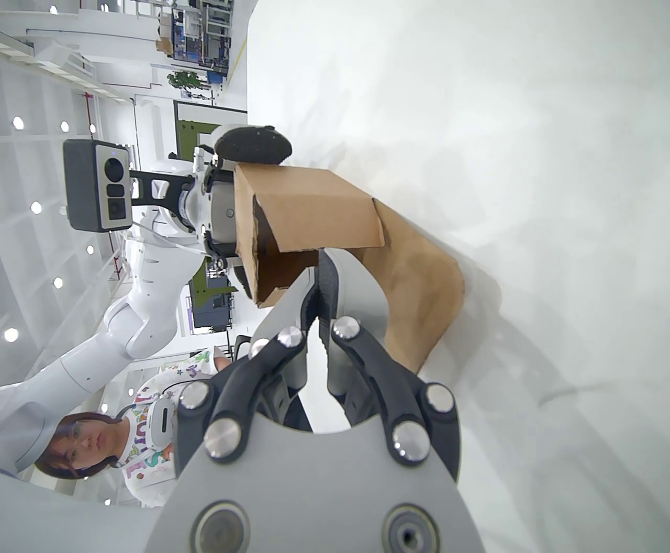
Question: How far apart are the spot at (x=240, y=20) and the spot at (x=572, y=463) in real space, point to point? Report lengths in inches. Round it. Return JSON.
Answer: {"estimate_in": 142}

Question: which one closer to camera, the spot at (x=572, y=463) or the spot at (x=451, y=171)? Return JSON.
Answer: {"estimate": "spot at (x=572, y=463)"}

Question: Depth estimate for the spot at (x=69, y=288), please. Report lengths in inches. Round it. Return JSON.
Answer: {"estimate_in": 162}

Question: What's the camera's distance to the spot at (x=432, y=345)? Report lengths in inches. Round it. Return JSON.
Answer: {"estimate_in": 5}

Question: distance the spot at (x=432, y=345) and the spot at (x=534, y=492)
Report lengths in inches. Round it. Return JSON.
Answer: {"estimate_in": 3}

